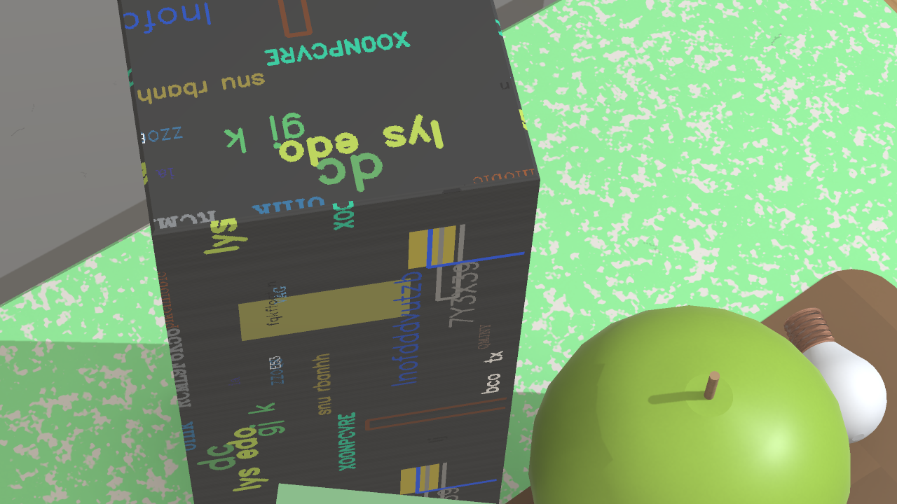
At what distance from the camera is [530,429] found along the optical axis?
0.604m

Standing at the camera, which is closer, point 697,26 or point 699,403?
point 699,403

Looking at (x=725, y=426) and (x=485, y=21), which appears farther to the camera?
(x=725, y=426)

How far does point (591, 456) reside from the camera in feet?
1.728

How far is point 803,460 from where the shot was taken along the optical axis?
524 mm

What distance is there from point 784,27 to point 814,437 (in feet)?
0.643

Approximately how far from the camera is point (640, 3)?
68.7 cm

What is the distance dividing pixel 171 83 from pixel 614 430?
0.164 metres

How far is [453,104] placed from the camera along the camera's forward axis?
1.362 feet

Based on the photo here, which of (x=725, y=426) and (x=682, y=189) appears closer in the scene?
(x=725, y=426)

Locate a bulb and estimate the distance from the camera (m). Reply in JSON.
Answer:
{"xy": [840, 372], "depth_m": 0.587}

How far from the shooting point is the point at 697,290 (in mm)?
630

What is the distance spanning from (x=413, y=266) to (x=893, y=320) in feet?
0.801

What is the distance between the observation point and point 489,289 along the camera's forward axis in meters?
0.440

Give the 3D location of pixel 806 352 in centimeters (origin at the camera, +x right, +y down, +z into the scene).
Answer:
(10.1, 2.8, 60.0)

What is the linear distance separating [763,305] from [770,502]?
11.9cm

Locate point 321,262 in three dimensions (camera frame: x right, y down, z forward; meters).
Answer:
(-0.025, 0.002, 0.418)

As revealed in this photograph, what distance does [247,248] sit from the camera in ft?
1.339
